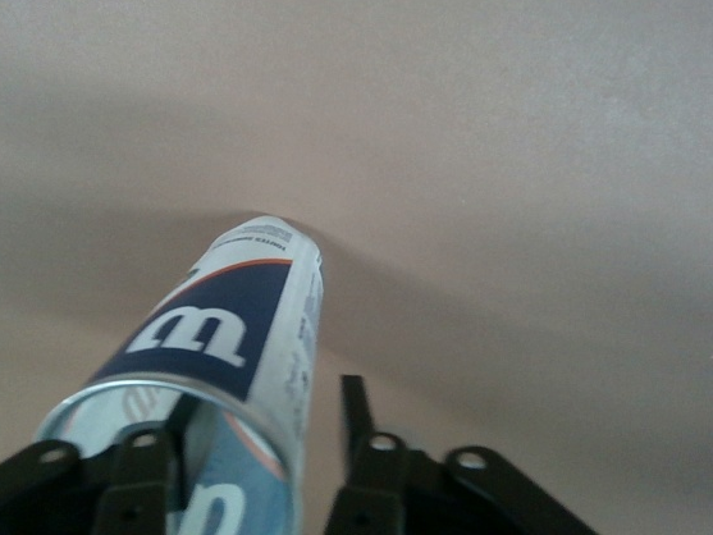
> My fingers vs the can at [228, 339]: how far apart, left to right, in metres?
left 0.014
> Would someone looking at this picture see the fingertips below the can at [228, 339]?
yes
